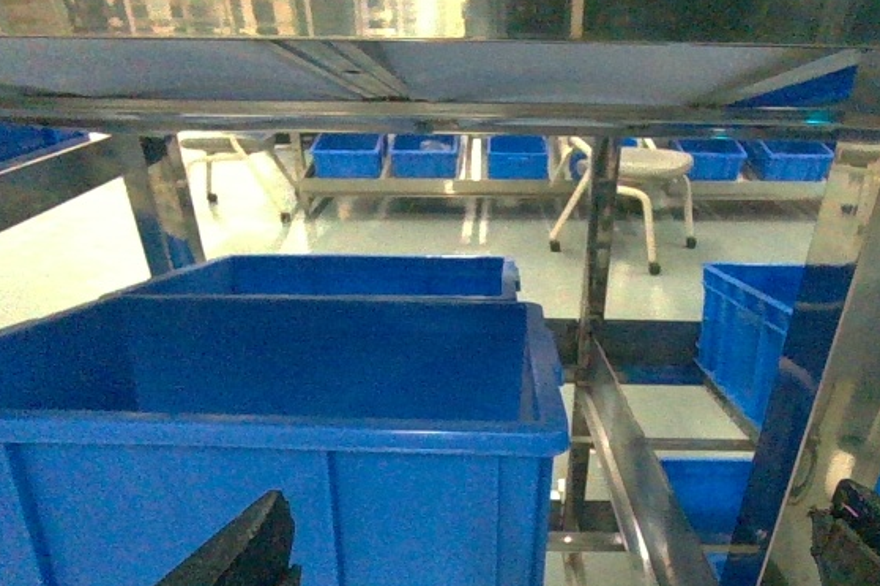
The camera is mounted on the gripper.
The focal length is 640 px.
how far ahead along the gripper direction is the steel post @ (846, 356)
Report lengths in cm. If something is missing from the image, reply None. 13.6
